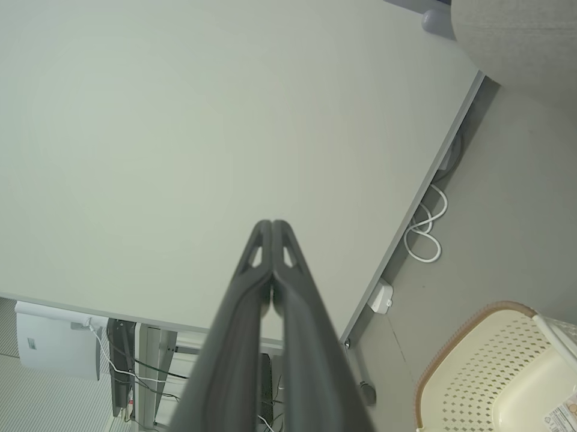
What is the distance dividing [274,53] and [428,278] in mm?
648

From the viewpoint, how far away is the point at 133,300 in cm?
85.8

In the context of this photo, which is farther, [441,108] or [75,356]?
[75,356]

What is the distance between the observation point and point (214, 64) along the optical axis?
1.886 feet

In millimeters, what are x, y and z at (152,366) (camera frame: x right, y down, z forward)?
(-563, 622, 1172)

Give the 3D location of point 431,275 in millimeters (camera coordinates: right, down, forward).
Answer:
(361, 151, 758)

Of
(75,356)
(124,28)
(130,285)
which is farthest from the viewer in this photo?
(75,356)

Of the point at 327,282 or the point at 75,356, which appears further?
the point at 75,356

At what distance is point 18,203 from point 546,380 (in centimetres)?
113.6

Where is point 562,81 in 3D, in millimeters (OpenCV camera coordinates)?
(224, -110, 237)

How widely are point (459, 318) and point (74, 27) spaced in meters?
0.98

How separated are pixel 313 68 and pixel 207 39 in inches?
8.48

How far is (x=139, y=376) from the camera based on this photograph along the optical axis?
3.727ft

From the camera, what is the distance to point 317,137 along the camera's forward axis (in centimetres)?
66.3

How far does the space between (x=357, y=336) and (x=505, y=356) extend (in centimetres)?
62.4

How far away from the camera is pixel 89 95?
22.76 inches

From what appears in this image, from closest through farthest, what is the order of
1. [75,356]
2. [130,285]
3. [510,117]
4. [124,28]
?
[124,28], [510,117], [130,285], [75,356]

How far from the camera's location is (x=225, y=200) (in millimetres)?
721

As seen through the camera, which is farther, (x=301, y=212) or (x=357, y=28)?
(x=301, y=212)

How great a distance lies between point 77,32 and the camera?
52.2 centimetres

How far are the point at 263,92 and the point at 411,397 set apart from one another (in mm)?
806

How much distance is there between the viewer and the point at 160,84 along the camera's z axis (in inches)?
22.94

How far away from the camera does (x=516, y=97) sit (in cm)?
61.2
